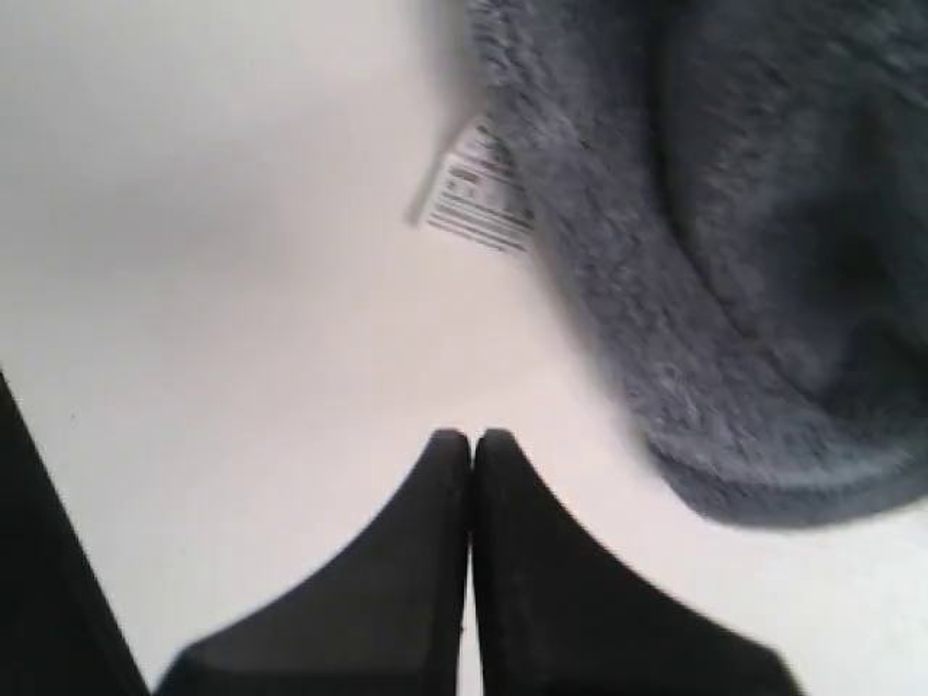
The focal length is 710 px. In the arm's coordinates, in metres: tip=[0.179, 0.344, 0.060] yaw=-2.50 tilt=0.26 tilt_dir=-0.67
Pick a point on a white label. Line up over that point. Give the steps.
White label: at (480, 197)
Spot straight below the gripper: (481, 419)
Offset right in the picture ≈ -0.001 m
Offset up in the picture ≈ 0.058 m
Picture right, in the arm's axes = (cos(yaw), sin(yaw)) = (cos(-2.50), sin(-2.50)) = (-0.801, -0.598)
Picture up, in the arm's axes = (-sin(yaw), cos(yaw)) = (0.598, -0.801)
Move = offset right * picture right + offset up * picture up = -0.001 * (-0.801, -0.598) + 0.058 * (0.598, -0.801) = (0.035, -0.046) m
New position = tip + move = (0.179, 0.344) + (0.035, -0.046) = (0.214, 0.298) m
Length of the move = sqrt(0.035^2 + (-0.046)^2) = 0.058 m
Lined up already (within 0.02 m)? 0.058 >= 0.02, so no
